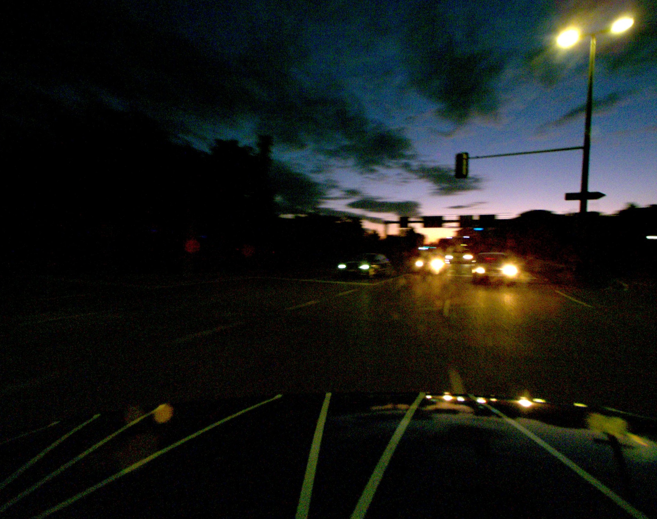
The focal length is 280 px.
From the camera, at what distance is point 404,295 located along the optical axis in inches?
407

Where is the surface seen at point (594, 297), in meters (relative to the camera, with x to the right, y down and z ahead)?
(9.73, 1.37, 10.06)

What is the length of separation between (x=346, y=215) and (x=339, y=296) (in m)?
39.3

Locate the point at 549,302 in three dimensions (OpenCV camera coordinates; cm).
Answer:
(726, 140, 903)

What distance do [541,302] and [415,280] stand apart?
273 inches

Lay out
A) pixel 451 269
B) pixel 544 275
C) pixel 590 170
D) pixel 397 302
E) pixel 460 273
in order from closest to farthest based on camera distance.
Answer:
1. pixel 397 302
2. pixel 590 170
3. pixel 544 275
4. pixel 460 273
5. pixel 451 269

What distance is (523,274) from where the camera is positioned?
19.5 metres

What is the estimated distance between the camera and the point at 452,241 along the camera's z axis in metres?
39.6

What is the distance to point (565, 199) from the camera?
12438 mm

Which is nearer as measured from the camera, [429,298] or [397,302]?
[397,302]

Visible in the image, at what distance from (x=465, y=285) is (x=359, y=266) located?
17.5 ft

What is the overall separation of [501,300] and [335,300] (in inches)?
225

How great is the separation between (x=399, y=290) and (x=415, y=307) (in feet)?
11.2

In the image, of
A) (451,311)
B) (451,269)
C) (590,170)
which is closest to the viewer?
(451,311)

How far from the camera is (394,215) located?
55290mm

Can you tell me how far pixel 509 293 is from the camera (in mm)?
11077

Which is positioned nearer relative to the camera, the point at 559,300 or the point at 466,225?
the point at 559,300

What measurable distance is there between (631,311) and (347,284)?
984cm

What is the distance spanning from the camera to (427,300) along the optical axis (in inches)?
373

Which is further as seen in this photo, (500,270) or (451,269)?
(451,269)

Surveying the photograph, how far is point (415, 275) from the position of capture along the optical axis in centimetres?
1853

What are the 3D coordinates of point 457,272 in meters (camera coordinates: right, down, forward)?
(10.17, 1.01, 21.53)

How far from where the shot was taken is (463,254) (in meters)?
33.4
